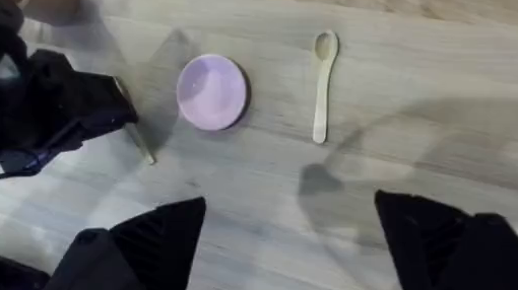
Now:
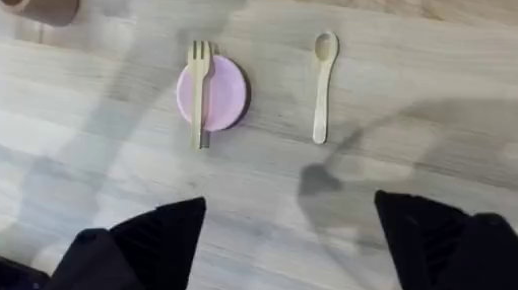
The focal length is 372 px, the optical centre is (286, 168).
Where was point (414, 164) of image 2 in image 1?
[415, 164]
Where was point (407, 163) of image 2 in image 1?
[408, 163]
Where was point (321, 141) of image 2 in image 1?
[321, 141]
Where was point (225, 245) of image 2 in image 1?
[226, 245]
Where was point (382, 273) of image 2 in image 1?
[382, 272]
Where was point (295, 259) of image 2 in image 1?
[295, 258]
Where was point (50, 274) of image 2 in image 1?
[50, 274]
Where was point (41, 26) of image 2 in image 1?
[41, 26]
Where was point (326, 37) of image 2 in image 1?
[326, 36]
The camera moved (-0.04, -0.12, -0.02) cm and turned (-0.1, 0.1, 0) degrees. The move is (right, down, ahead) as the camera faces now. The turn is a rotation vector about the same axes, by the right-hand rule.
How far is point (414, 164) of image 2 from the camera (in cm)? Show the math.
In image 1: (415, 164)
Lens distortion: small
With the camera's turn undone = (415, 164) rotated by (0.1, -0.1, 0) degrees = (414, 163)
Parallax in y = 163 - 164 = -1 px, too small to triangulate
Depth by eye ≈ 35.7 cm
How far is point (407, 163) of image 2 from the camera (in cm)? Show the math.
In image 1: (408, 163)
Lens distortion: small
With the camera's turn undone = (408, 163) rotated by (0.1, -0.1, 0) degrees = (407, 162)
Parallax in y = 162 - 163 = -1 px, too small to triangulate
Depth by eye ≈ 35.9 cm
